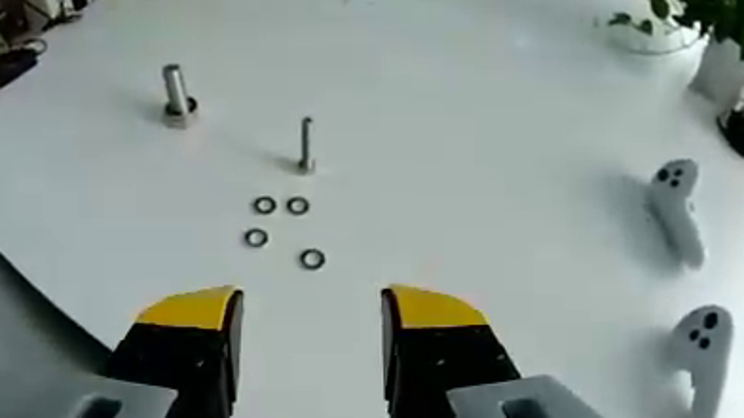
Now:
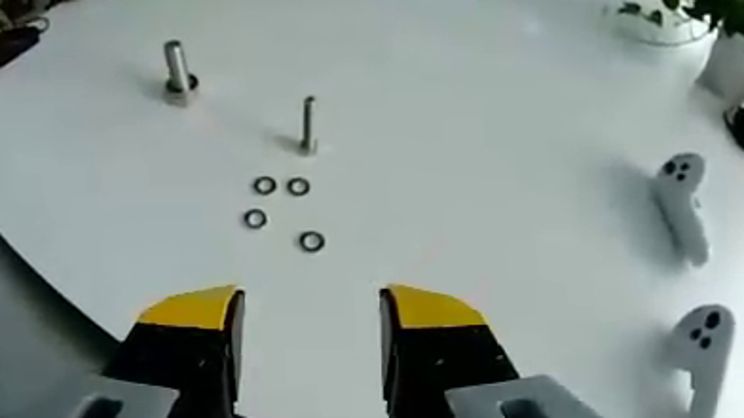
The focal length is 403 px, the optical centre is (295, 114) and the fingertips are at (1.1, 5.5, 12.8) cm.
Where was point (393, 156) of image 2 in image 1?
[390, 174]
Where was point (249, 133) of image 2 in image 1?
[248, 155]
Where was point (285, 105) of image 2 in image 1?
[283, 127]
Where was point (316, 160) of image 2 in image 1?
[314, 179]
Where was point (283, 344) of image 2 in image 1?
[285, 357]
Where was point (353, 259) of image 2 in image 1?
[354, 274]
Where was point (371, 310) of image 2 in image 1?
[372, 313]
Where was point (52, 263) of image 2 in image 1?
[49, 280]
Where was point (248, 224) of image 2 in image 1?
[249, 243]
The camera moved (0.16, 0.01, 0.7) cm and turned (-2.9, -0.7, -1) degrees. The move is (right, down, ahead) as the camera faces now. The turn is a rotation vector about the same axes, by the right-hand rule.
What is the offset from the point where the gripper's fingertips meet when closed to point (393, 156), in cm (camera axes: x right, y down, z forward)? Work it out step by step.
In image 1: (390, 174)
Lens distortion: small
Corrected for the turn = (390, 174) rotated by (2.9, 0.7, 1) degrees = (394, 155)
Shift in x = 394 - 393 = 1 px, too small to triangulate
Estimated depth ~ 33.9 cm
Right of the camera ~ 8.5 cm
Down from the camera ~ 3.7 cm
From the fingertips = (right, down, depth) - fingertips = (8.5, 3.7, 33.9) - (1.1, 5.5, 12.8) = (7.4, -1.8, 21.1) cm
If I closed now, would that point be between the fingertips? no
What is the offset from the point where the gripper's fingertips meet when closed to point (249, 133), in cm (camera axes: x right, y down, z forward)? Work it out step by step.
In image 1: (248, 155)
Lens distortion: small
Corrected for the turn = (248, 155) rotated by (2.9, 0.7, 1) degrees = (253, 134)
Shift in x = 253 - 249 = 4 px, too small to triangulate
Estimated depth ~ 36.1 cm
Right of the camera = (x - centre x) * depth / focal length = (249 - 295) * 36.1 / 403 = -4.1 cm
Down from the camera = (y - centre y) * depth / focal length = (133 - 114) * 36.1 / 403 = 1.7 cm
From the fingertips = (right, down, depth) - fingertips = (-4.1, 1.7, 36.1) - (1.1, 5.5, 12.8) = (-5.2, -3.8, 23.3) cm
If I closed now, would that point be between the fingertips? no
